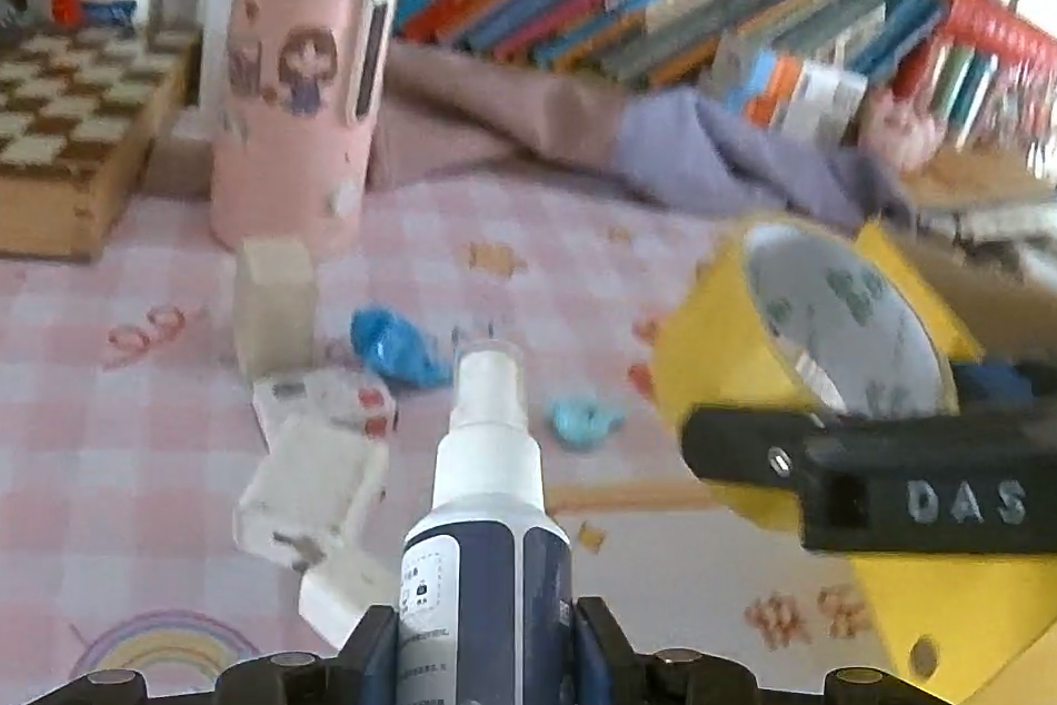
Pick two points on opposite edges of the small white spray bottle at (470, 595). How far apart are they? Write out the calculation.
Physical size: about 2.7 cm
Opposite edges: (400, 593), (569, 600)
Size in the image = sqrt((569 - 400)^2 + (600 - 593)^2) = 169 px
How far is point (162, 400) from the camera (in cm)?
33.7
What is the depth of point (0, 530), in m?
0.267
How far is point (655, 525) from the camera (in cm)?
35.4
